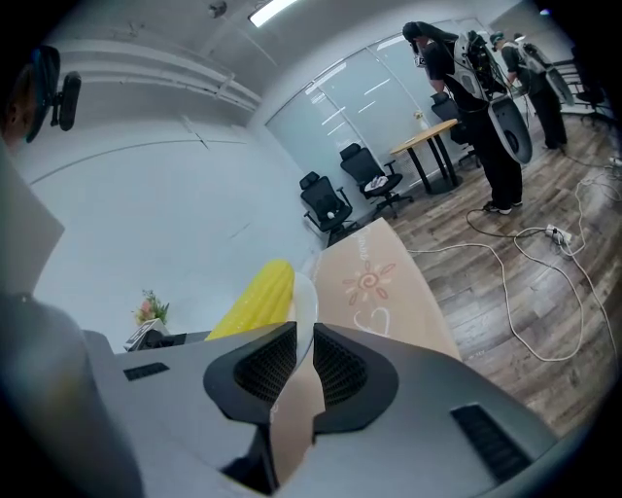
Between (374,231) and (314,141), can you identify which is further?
(314,141)

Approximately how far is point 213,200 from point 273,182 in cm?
109.1

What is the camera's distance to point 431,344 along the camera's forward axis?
0.118 metres

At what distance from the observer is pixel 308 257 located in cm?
178.9

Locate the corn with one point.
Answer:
(255,298)

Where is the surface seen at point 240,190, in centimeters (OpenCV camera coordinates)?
(-69.8, -59.8, 136.0)

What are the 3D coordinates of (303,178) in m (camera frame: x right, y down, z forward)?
(-0.096, -1.140, 2.248)

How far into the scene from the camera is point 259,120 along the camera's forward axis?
2011 millimetres

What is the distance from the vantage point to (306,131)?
6.614ft

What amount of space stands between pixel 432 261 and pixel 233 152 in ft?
7.855

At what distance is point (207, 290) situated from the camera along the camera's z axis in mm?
748

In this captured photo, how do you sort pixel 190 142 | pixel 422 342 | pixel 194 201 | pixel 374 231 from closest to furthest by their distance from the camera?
pixel 422 342 → pixel 374 231 → pixel 194 201 → pixel 190 142

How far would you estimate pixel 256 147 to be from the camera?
6.733 feet

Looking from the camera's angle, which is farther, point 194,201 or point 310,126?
point 310,126

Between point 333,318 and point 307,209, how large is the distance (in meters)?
2.306

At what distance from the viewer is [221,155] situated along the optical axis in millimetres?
1332

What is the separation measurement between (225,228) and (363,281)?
1.099 metres

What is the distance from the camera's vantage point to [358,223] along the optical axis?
2344mm
